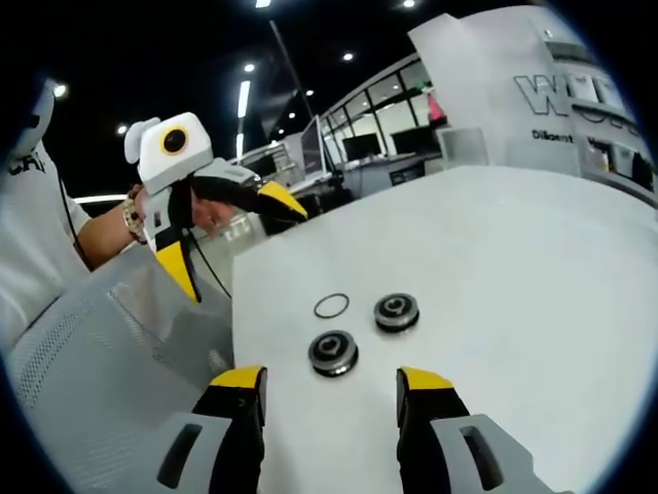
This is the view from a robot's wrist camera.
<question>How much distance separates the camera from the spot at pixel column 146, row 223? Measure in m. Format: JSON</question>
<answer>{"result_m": 0.15}</answer>
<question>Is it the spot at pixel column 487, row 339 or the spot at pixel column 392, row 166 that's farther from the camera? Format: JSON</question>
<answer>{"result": "spot at pixel column 392, row 166"}</answer>
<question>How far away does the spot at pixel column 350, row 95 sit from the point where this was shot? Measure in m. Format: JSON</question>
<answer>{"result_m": 3.44}</answer>
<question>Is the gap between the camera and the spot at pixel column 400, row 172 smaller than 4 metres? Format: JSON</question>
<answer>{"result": true}</answer>
